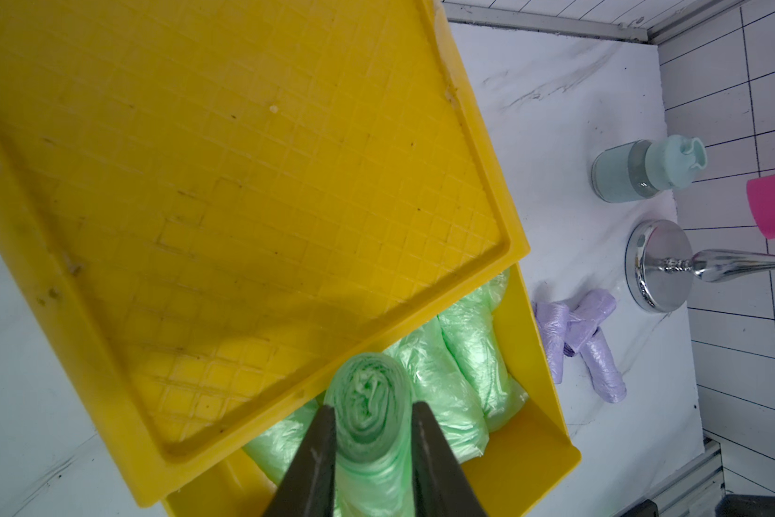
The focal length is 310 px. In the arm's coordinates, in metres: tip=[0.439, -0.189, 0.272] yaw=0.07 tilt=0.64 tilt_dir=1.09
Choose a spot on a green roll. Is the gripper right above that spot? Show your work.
Green roll: pixel (369, 391)
Spot straight below the gripper: (362, 409)
Error right in the picture ≈ 0.004 m
Error up in the picture ≈ 0.003 m
Picture right, in the arm's axes = (cos(yaw), sin(yaw)) = (cos(0.07), sin(0.07)) = (0.998, 0.070)
Picture up, in the arm's axes = (-sin(yaw), cos(yaw)) = (-0.070, 0.998)
Move = error right * picture right + error up * picture up = 0.004 * (0.998, 0.070) + 0.003 * (-0.070, 0.998) = (0.004, 0.003) m
New position = tip + move = (0.439, -0.189) + (0.004, 0.003) = (0.443, -0.186) m
Length of the move = sqrt(0.004^2 + 0.003^2) = 0.005 m
Lined up (within 0.02 m)? 0.005 < 0.02, so yes
